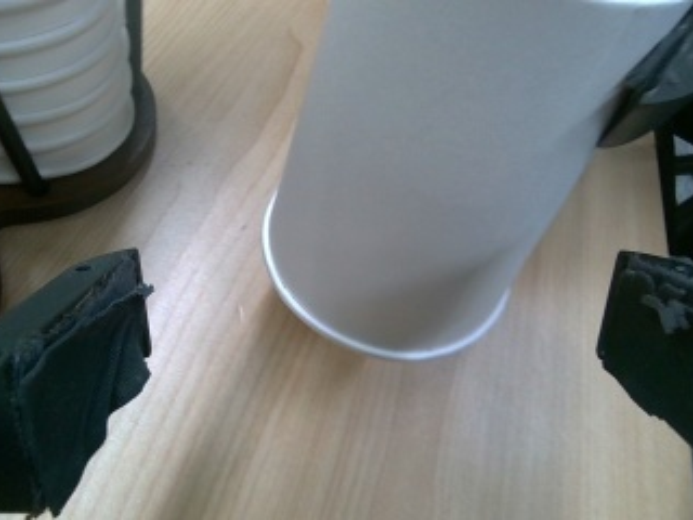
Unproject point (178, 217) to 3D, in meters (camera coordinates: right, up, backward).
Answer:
(-0.071, 0.018, -0.196)

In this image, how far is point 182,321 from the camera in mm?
175

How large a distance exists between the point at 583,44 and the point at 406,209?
48 mm

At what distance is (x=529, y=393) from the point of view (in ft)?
0.671

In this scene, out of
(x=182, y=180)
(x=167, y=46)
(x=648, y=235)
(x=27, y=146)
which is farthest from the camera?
(x=648, y=235)

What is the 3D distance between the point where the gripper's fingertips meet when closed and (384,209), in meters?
0.021

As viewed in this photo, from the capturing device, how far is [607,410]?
8.33 inches

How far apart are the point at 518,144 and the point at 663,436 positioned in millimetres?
185

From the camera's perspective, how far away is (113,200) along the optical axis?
0.627 ft

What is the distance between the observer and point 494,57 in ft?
0.293

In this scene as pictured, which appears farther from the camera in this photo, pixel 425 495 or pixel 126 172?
pixel 126 172

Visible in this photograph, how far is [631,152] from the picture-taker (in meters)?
0.319

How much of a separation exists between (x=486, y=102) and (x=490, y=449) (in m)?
0.142

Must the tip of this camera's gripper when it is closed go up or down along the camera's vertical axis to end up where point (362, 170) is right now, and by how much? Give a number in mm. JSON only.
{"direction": "up", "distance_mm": 29}

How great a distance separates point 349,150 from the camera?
113 mm

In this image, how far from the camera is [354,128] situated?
110mm

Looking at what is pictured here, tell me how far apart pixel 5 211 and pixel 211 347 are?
0.293 ft

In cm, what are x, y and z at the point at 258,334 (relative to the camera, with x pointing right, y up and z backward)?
(-3.4, -2.9, -18.1)

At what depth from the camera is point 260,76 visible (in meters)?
0.254

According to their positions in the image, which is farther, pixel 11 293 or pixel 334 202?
pixel 11 293

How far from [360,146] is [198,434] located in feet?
0.366

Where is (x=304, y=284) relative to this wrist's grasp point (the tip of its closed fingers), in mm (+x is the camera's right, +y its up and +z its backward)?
(-18, 0, -34)

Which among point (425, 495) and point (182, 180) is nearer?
point (425, 495)

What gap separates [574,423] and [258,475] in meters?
0.135

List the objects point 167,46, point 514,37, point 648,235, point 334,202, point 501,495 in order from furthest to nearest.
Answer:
point 648,235
point 167,46
point 501,495
point 334,202
point 514,37

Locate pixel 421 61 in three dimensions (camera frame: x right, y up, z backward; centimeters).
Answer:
(1.5, 3.9, -9.4)

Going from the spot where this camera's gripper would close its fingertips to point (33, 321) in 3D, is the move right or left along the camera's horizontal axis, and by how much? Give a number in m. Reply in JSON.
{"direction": "left", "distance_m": 0.049}
